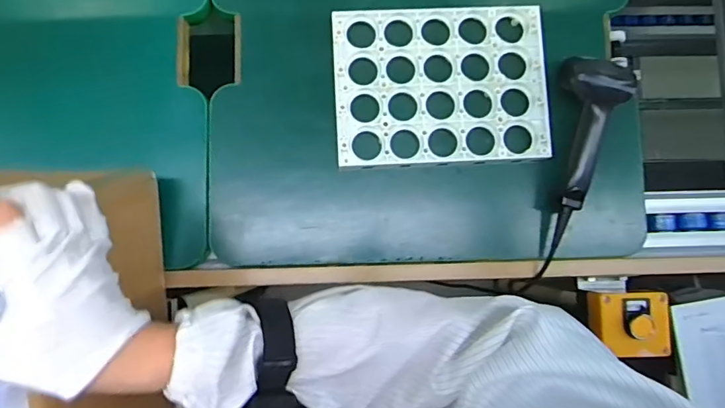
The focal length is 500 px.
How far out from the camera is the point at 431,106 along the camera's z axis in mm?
575

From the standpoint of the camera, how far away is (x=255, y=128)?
567mm

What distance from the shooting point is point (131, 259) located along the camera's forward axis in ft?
1.654

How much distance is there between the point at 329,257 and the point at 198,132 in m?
0.207

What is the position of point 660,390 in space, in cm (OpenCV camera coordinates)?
(18.9, 11.8, 31.6)

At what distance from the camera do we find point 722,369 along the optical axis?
1.907 feet

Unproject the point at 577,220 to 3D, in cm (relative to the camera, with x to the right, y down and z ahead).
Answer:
(24.2, 1.8, 56.0)

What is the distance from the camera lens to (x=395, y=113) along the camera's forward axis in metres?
0.569

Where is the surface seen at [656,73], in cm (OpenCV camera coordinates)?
(62.6, -27.7, 105.9)

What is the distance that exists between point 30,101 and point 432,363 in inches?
20.79

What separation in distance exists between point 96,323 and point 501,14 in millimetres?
510

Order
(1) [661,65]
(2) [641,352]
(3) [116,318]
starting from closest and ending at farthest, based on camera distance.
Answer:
(3) [116,318] < (2) [641,352] < (1) [661,65]

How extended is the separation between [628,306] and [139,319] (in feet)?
1.655

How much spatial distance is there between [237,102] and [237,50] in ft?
0.202

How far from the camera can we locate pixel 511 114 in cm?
56.2

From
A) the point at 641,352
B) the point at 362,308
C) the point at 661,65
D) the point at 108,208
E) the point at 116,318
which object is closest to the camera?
the point at 116,318

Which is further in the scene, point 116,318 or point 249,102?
point 249,102

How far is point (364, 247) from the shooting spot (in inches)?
21.99

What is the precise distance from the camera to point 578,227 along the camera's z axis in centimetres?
56.0

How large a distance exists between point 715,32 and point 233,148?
29.41 inches

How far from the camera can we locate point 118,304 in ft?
1.051

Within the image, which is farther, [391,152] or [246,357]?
[391,152]

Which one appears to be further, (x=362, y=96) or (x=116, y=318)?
(x=362, y=96)
